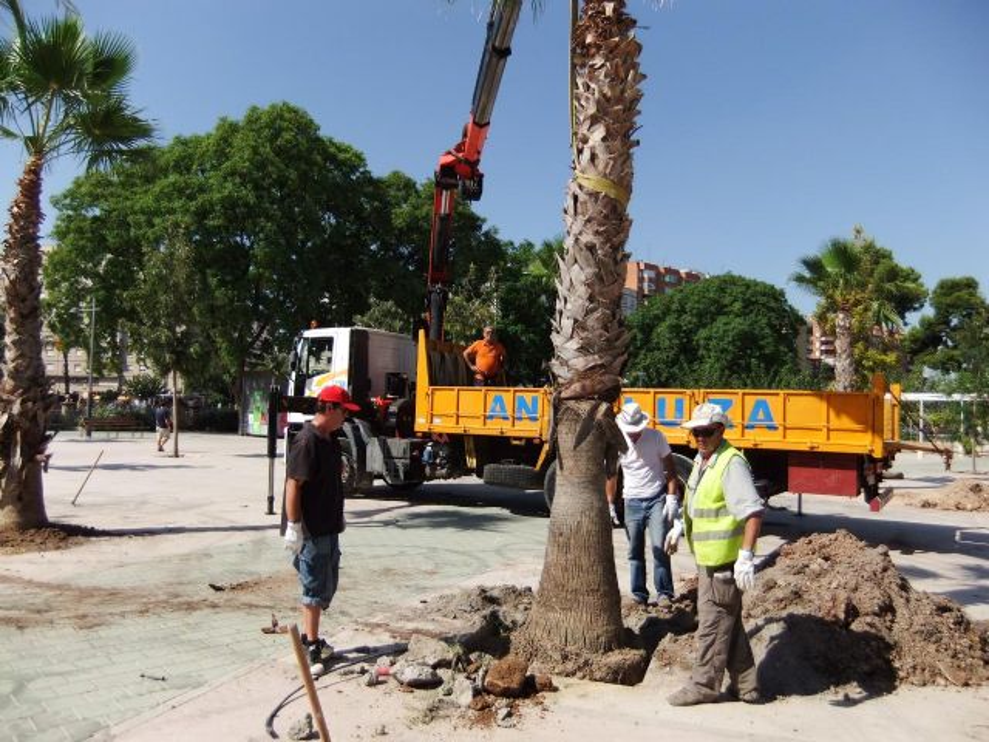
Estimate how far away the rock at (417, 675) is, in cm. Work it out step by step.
Edge pixels: (391, 676), (440, 676)
Actual span ≈ 29.3 cm
Apparent span = 440 − 391 = 49 px
Focal length ≈ 810 px
Depth = focal length × actual span / apparent span = 810 × 29.3 / 49 = 484.3 cm
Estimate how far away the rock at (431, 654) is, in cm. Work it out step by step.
Edge pixels: (407, 644), (455, 657)
Actual span ≈ 31.9 cm
Apparent span = √((455 − 407)² + (657 − 644)²) = 50 px
Depth = focal length × actual span / apparent span = 810 × 31.9 / 50 = 516.8 cm
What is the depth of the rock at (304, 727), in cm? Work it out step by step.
Edge pixels: (287, 736), (315, 725)
Actual span ≈ 15.3 cm
Apparent span = √((315 − 287)² + (736 − 725)²) = 30 px
Depth = focal length × actual span / apparent span = 810 × 15.3 / 30 = 413.1 cm
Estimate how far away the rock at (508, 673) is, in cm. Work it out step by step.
Edge pixels: (484, 676), (527, 676)
Actual span ≈ 24.8 cm
Apparent span = 527 − 484 = 43 px
Depth = focal length × actual span / apparent span = 810 × 24.8 / 43 = 467.2 cm
